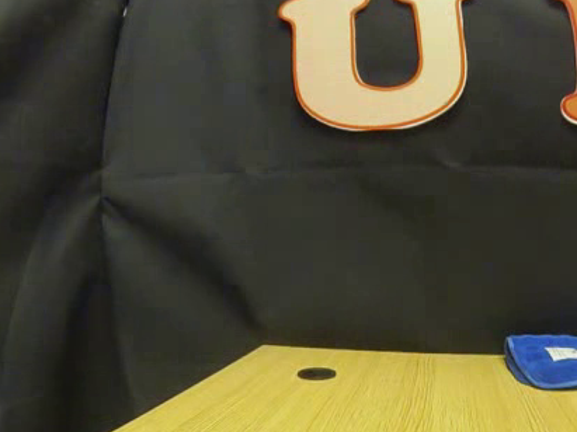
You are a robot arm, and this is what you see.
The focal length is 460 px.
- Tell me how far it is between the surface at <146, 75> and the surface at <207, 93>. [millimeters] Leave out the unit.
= 115
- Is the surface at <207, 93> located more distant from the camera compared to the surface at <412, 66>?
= yep
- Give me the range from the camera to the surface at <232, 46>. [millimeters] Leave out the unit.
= 706
